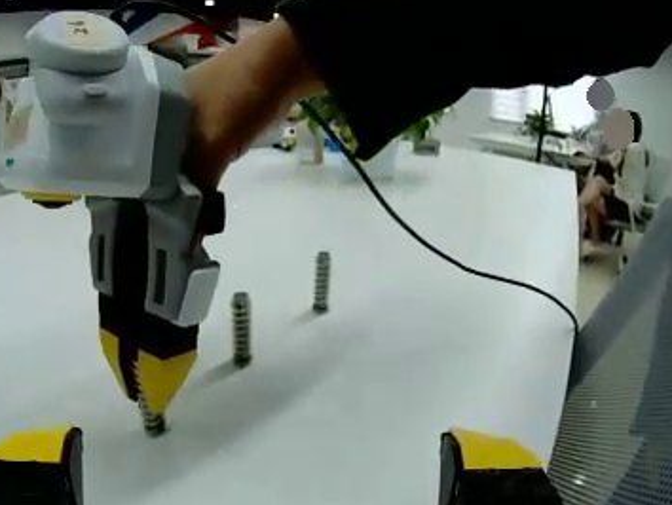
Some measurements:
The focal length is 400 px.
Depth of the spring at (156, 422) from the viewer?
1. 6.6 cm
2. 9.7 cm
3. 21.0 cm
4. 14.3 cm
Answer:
3.
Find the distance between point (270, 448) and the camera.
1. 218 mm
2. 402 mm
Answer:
1.
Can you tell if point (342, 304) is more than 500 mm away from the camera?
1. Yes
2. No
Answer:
2.
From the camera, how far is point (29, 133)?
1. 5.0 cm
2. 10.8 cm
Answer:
2.
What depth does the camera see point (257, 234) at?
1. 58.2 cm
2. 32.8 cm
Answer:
1.
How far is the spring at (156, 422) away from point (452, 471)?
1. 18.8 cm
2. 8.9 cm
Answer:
1.
